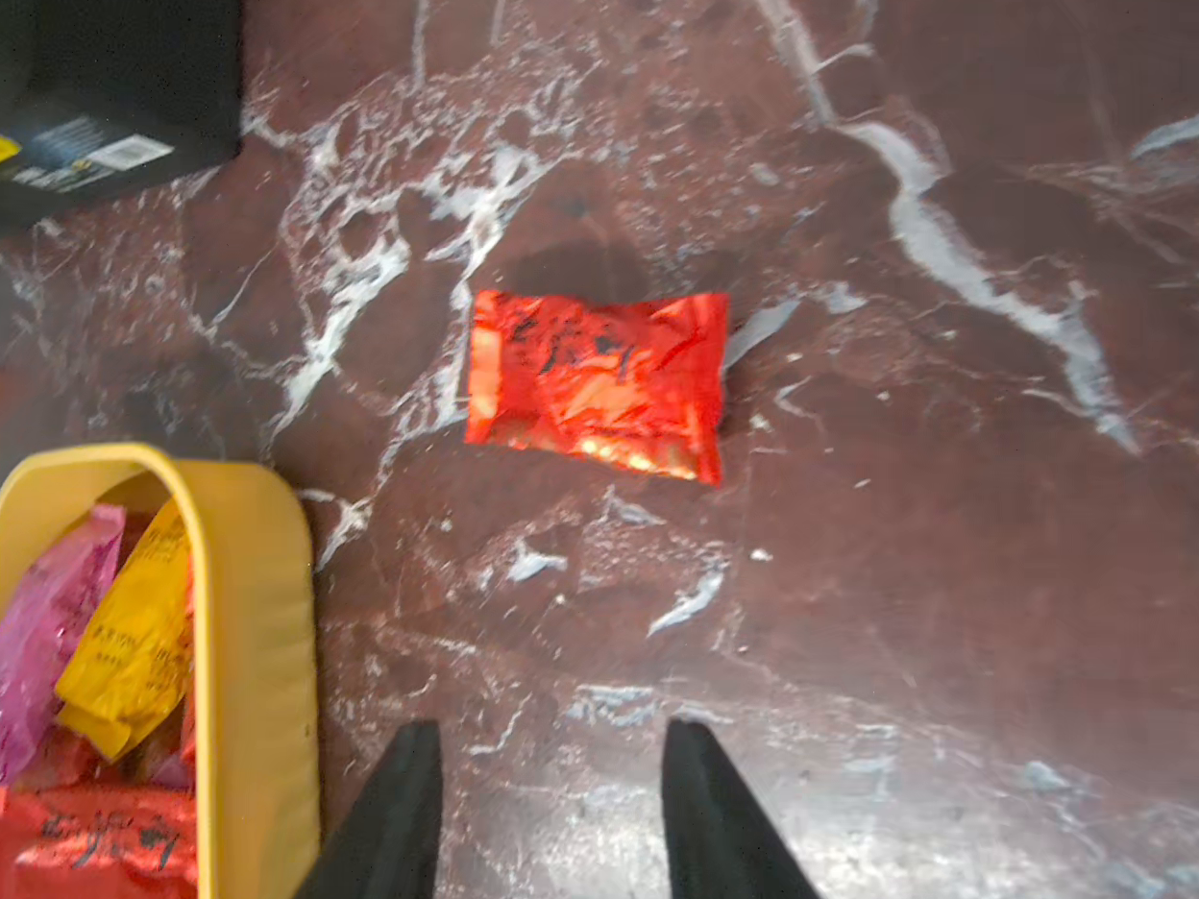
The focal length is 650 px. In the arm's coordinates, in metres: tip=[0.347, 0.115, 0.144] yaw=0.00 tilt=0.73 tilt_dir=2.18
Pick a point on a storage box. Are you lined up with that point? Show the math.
Storage box: pixel (249, 615)
Spot straight below the gripper: (737, 598)
Offset right in the image: about -0.178 m
Offset up in the image: about -0.015 m
Image right, in the arm's axes = (cos(yaw), sin(yaw)) = (cos(0.00), sin(0.00)) = (1.000, 0.000)
Image up, in the arm's axes = (-sin(yaw), cos(yaw)) = (0.000, 1.000)
Move = offset right * image right + offset up * image up = -0.178 * (1.000, 0.000) + (-0.015) * (0.000, 1.000) = (-0.178, -0.015) m
Goal = tip + move = (0.347, 0.115) + (-0.178, -0.015) = (0.169, 0.100) m
Length of the move = sqrt((-0.178)^2 + (-0.015)^2) = 0.179 m
Lined up (within 0.02 m)? 0.179 >= 0.02, so no
